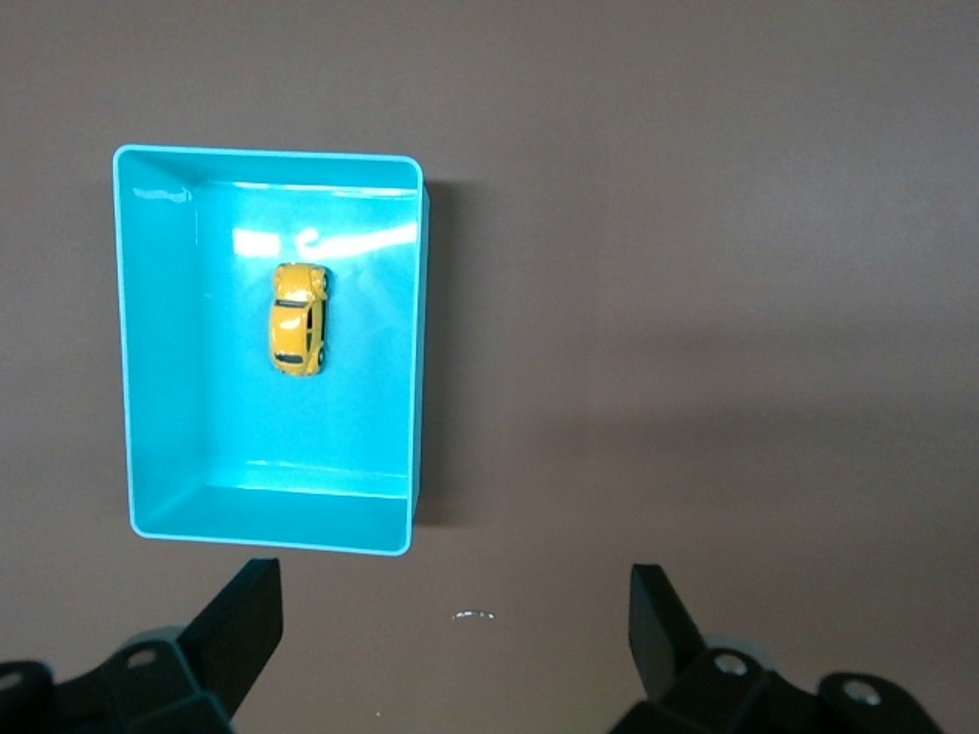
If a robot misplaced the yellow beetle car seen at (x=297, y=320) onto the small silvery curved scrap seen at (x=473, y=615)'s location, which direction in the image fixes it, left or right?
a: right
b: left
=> b: left
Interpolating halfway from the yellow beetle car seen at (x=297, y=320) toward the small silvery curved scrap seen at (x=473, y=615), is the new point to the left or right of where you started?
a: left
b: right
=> b: right
